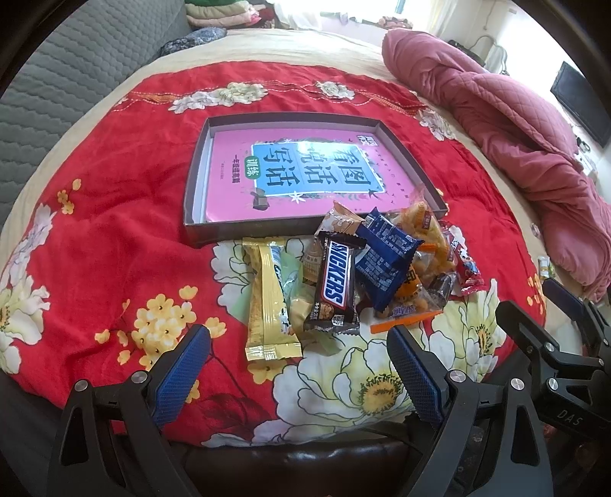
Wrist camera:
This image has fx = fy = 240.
Can you tell if point 221,133 is more than 200 millimeters away from the camera? Answer yes or no.

Yes.

Can you tell if point 348,230 is more than 84 millimeters away from the camera? Answer yes or no.

Yes.

Can you tell if point 478,173 is more than 290 millimeters away from the camera? Answer yes or no.

Yes.

Can you tell if point 439,336 is more than 460 millimeters away from the camera? Answer yes or no.

No.

Can you tell if point 206,257 is more than 300 millimeters away from the camera? Answer yes or no.

No.

Can you tell if point 235,317 is more than 300 millimeters away from the camera? Answer yes or no.

No.

